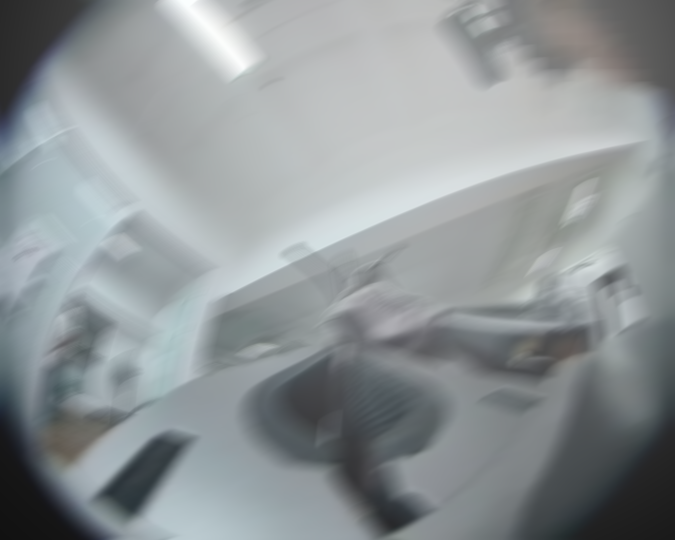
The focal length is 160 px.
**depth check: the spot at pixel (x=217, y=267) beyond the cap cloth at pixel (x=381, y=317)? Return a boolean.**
true

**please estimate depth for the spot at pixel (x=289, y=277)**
3.8 ft

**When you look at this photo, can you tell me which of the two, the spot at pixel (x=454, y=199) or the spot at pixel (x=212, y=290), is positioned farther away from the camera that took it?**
the spot at pixel (x=212, y=290)

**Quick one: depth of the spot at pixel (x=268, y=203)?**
6.7 ft

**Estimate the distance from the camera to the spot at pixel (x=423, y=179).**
3.2 ft

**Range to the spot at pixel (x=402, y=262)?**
9.5 ft

